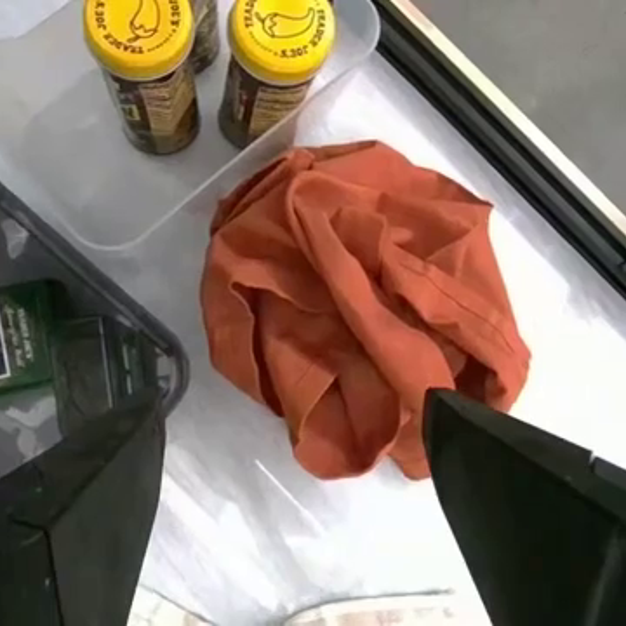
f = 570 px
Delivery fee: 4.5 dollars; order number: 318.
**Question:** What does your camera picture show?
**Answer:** It shows a crumpled rust-orange cloth on a pale surface, with jars in a clear container and a dark tray nearby.

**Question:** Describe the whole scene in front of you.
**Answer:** A crumpled rust-orange cloth lies on a shiny, pale surface between my two dark gripper fingers. Above it to the left is a clear plastic container holding dark jars with yellow lids. At the left edge is a dark-rimmed tray with a green item inside.

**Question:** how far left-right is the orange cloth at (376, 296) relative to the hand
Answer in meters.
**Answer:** 0.059 to the right

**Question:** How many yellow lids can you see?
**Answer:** I can see two yellow lids.

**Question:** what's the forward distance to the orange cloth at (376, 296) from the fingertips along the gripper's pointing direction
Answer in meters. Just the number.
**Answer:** 0.198

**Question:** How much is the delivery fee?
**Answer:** 4.5 dollars

